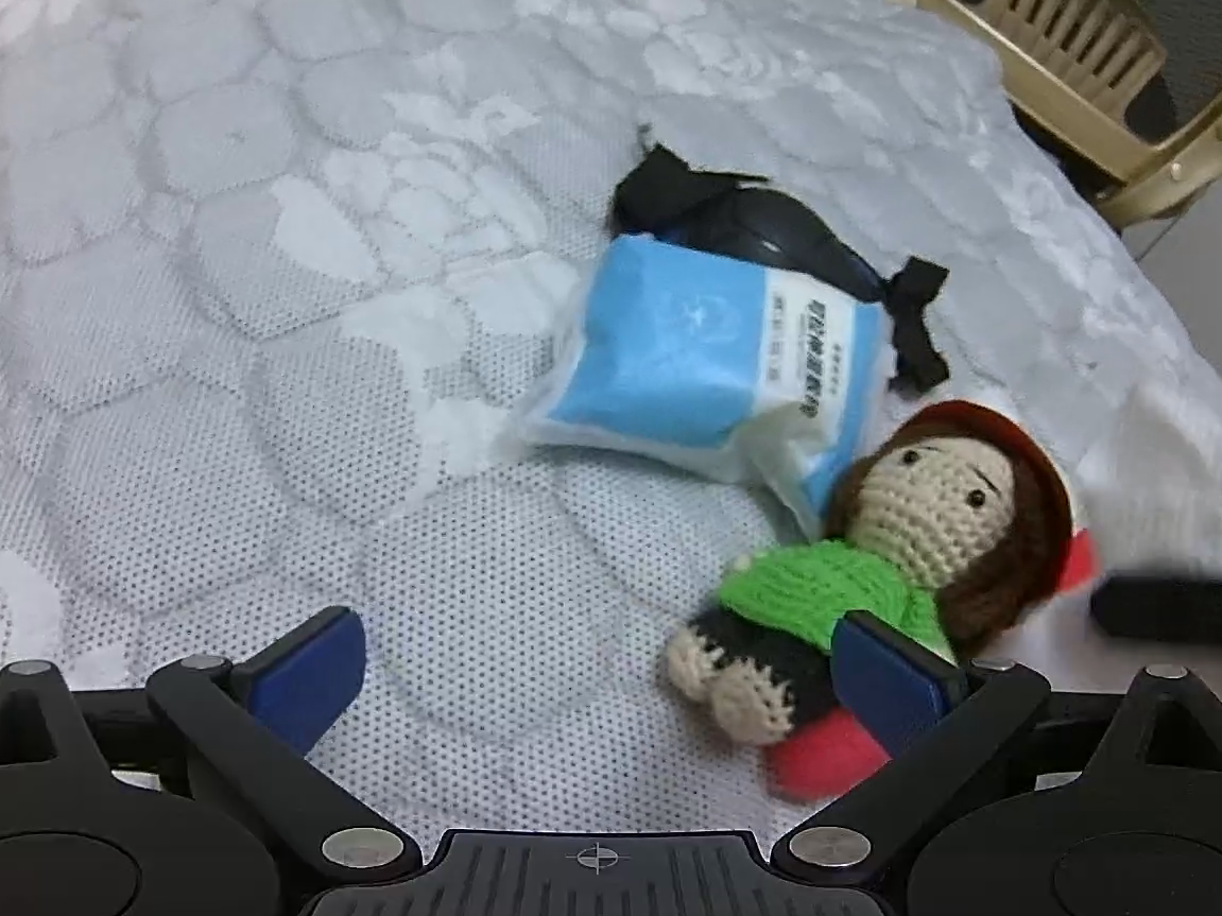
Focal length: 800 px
**Question:** 0.044 meters of clearance, enough for the blue wet-wipe pack? Write 1 for yes and 0 for no.
**Answer:** 0

**Question:** Of the two, the white patterned bedspread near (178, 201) and the crocheted doll near (951, 526), which one is farther back? Reply in plain English.
**Answer:** That would be the white patterned bedspread.

